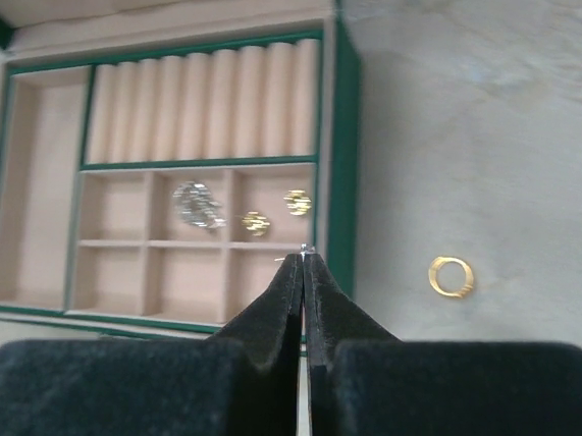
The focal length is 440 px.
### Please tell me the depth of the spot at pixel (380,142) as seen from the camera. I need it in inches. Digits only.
10.4

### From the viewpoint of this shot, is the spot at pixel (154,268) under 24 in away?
yes

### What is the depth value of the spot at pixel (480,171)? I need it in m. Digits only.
0.243

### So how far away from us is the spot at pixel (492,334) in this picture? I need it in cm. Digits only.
23.1

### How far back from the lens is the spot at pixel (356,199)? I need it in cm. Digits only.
25.9

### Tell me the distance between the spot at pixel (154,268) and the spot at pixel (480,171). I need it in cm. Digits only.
19.0

